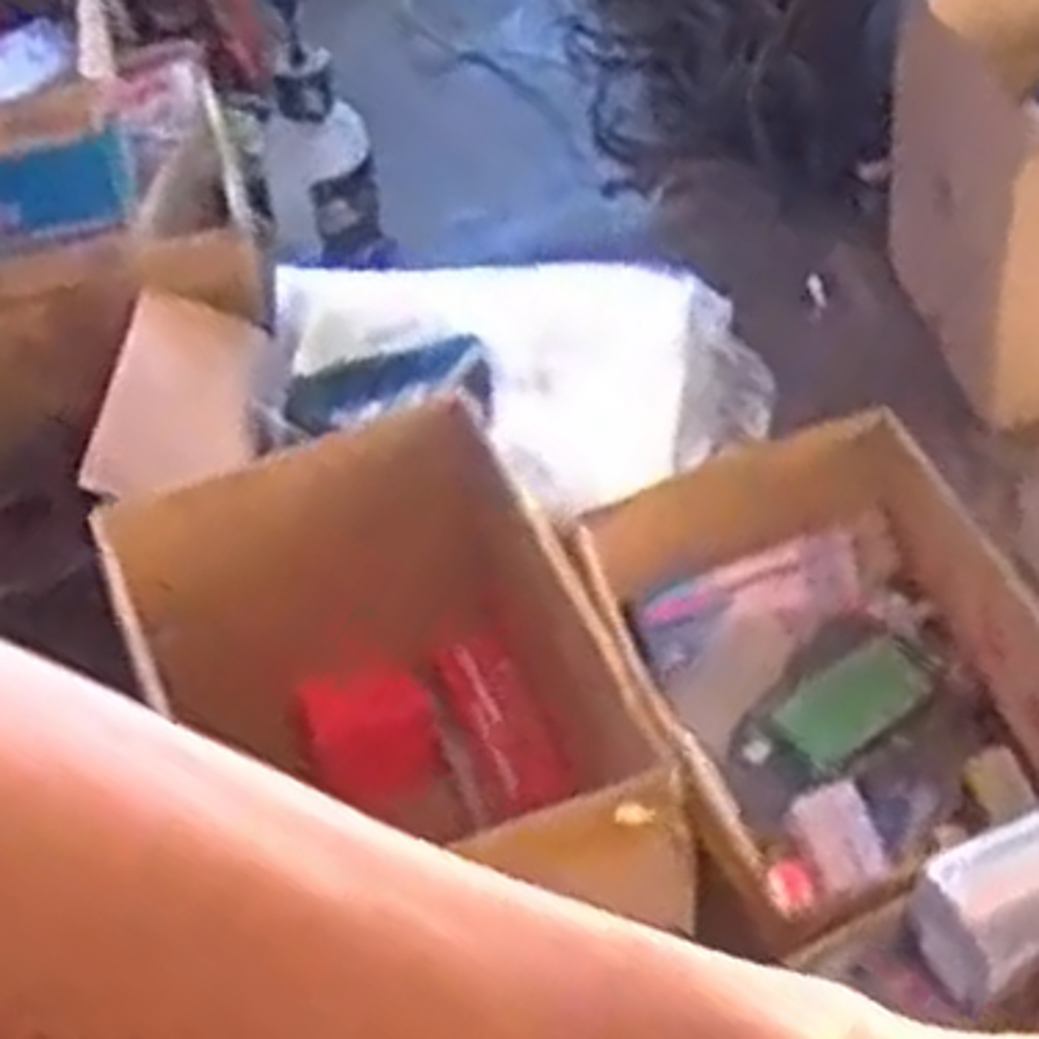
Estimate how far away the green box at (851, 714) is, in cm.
180.6
